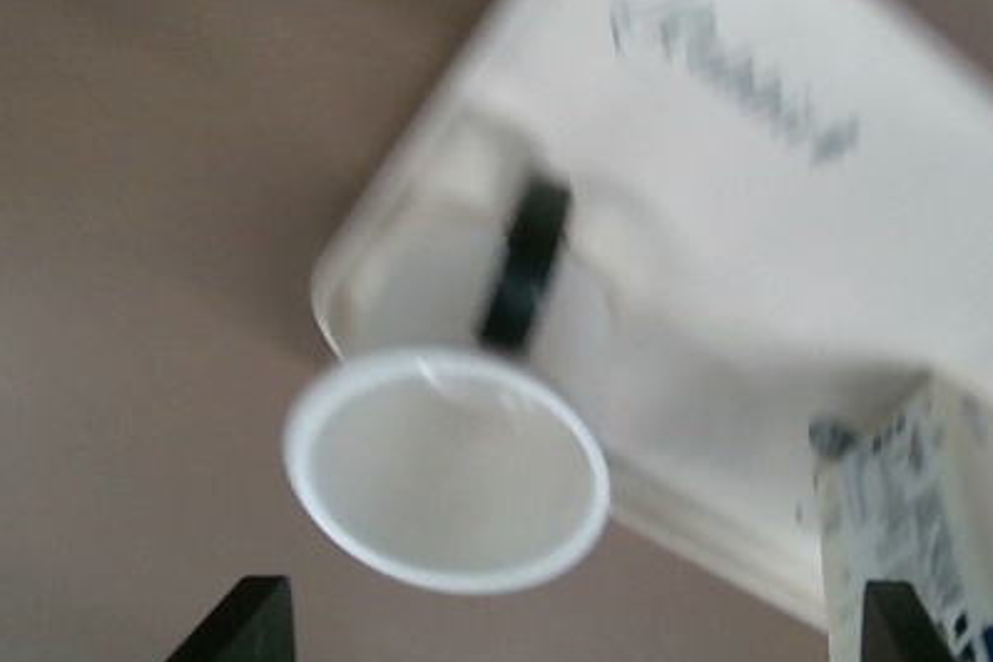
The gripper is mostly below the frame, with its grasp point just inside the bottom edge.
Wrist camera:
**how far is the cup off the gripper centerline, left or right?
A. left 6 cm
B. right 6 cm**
A

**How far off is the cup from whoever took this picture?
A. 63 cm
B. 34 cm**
B

